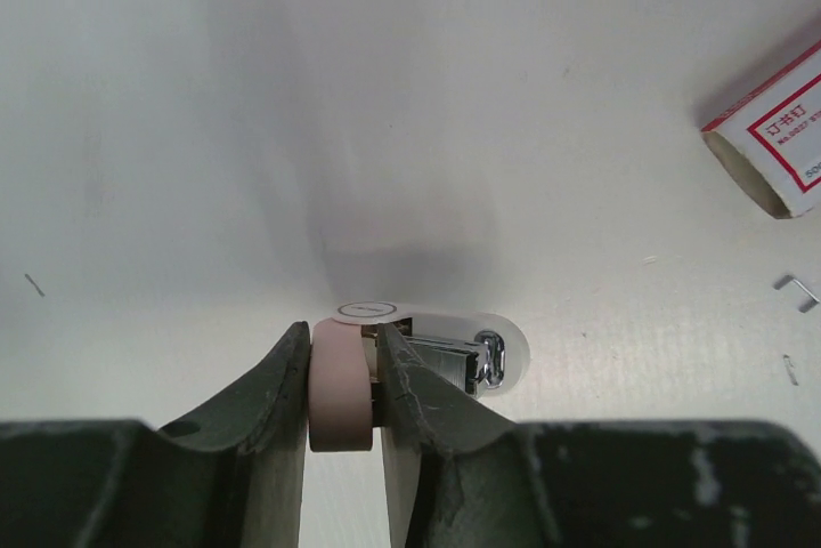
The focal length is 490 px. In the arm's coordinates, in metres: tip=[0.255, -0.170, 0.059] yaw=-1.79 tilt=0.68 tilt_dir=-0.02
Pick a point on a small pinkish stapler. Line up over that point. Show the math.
Small pinkish stapler: pixel (340, 394)
Going straight down, the gripper lands at: (343, 335)
Error right in the picture ≈ 0.006 m
Error up in the picture ≈ -0.001 m
Picture right, in the arm's axes = (cos(yaw), sin(yaw)) = (cos(-1.79), sin(-1.79)) = (-0.217, -0.976)
Picture up, in the arm's axes = (-sin(yaw), cos(yaw)) = (0.976, -0.217)
Move = error right × picture right + error up × picture up = 0.006 × (-0.217, -0.976) + (-0.001) × (0.976, -0.217) = (-0.002, -0.006) m
Target = tip + move = (0.255, -0.170) + (-0.002, -0.006) = (0.253, -0.176) m
Distance to move = √((-0.002)² + (-0.006)²) = 0.006 m
Already lined up (within 0.02 m)? 0.006 < 0.02, so yes
